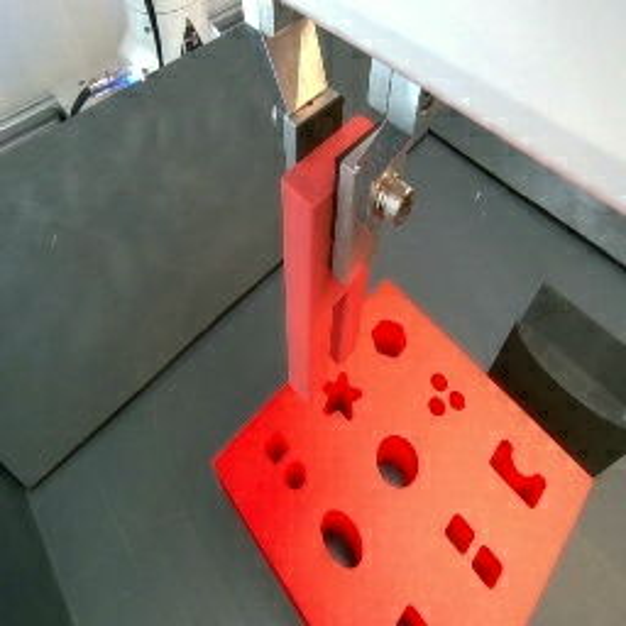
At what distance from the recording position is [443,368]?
0.366m

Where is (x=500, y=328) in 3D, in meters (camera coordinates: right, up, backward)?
(0.229, -0.012, -0.448)

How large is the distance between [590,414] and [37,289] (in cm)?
50.6

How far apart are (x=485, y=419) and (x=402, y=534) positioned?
0.112 m

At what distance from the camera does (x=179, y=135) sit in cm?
41.0

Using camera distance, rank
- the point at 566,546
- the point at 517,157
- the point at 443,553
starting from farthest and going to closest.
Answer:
the point at 517,157 → the point at 566,546 → the point at 443,553

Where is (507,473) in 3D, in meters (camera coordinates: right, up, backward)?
(0.177, -0.104, -0.334)

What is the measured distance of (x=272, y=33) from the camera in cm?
11.1

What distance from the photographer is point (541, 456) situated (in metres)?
0.327

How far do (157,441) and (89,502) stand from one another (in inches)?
2.83

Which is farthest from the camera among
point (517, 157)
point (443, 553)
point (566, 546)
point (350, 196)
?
point (517, 157)

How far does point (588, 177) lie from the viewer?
0.204 feet

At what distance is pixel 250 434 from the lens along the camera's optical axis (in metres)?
0.337

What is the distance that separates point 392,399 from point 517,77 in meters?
0.305

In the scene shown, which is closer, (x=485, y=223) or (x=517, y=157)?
(x=485, y=223)

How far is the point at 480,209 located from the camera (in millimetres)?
540

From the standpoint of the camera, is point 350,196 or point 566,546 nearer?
point 350,196

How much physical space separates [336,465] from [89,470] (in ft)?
0.801

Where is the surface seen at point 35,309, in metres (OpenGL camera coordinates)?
(-0.246, 0.004, -0.345)

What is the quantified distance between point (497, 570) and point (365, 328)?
0.619ft

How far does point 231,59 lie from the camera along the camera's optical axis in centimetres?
43.2

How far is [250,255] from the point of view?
464 millimetres

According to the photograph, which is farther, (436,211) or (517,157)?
(517,157)
